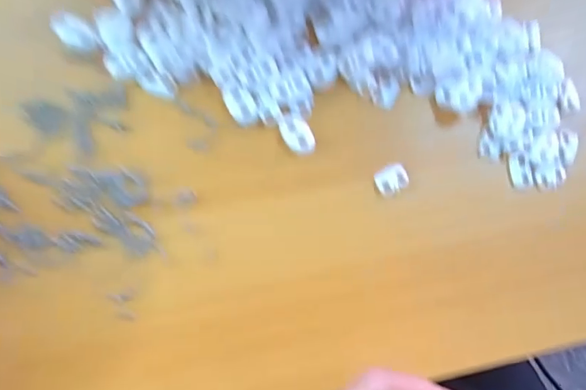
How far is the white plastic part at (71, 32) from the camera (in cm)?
23.9
